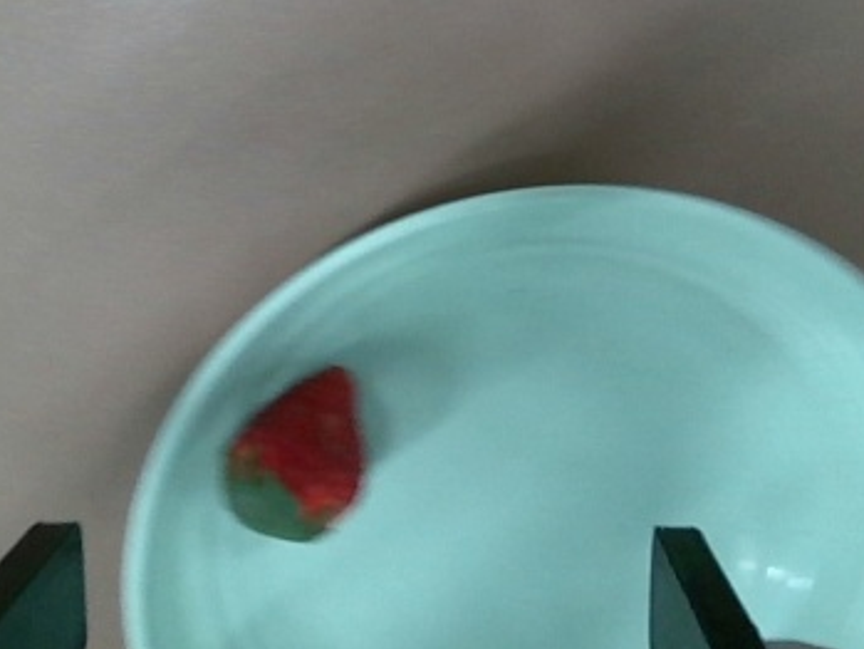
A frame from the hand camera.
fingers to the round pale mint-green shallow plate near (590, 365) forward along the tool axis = 0.064 metres
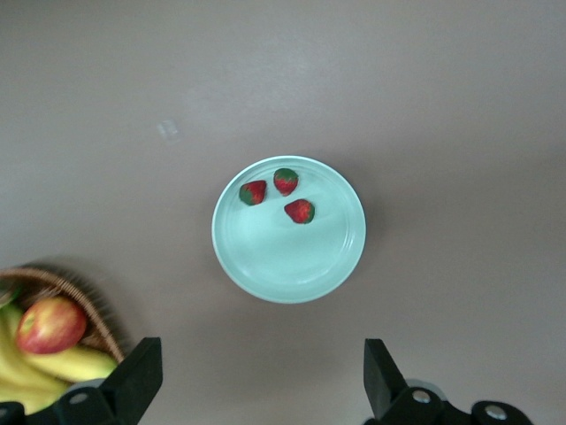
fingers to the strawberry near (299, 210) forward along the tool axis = 0.270 metres
